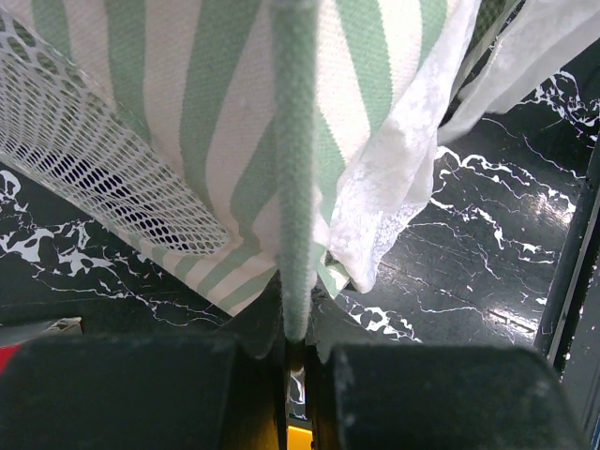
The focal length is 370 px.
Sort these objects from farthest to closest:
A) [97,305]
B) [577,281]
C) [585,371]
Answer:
[577,281]
[97,305]
[585,371]

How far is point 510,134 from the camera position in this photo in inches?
14.79

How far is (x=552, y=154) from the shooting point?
38.6cm

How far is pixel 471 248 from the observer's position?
14.18 inches

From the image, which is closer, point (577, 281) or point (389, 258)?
point (389, 258)

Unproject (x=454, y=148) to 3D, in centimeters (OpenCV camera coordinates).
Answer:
(15.2, -7.9, 36.1)

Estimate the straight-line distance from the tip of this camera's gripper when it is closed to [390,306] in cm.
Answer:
21.5

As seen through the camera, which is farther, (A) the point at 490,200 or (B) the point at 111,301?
(A) the point at 490,200

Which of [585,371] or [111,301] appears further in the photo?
[111,301]

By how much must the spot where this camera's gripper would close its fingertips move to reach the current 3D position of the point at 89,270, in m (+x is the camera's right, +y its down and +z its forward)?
(-0.167, 0.014, 0.139)

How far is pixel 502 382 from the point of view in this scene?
0.103ft

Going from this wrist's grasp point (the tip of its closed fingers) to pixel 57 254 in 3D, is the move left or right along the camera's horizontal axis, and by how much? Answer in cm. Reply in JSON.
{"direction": "left", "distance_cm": 18.9}

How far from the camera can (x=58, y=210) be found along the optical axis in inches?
11.24

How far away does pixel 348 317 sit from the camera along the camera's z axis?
0.304 feet

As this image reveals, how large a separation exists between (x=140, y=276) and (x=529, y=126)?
1.338ft

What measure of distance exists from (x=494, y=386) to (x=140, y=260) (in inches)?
11.93

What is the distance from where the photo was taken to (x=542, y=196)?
0.381 m

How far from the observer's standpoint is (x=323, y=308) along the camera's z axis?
0.322 feet

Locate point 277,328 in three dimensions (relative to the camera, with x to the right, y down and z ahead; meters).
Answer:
(-0.006, 0.024, 0.088)

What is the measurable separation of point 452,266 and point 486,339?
82 mm

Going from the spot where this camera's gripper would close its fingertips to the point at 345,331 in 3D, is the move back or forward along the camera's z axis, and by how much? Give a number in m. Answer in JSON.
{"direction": "back", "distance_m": 0.066}

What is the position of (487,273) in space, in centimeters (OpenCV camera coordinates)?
(18.5, 4.5, 36.3)

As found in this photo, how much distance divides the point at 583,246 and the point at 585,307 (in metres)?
0.065

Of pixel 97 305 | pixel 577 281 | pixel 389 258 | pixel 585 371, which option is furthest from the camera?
pixel 577 281

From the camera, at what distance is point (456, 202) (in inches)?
14.12

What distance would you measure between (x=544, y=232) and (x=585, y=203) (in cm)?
6.4

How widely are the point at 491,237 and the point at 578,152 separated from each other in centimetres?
14.6
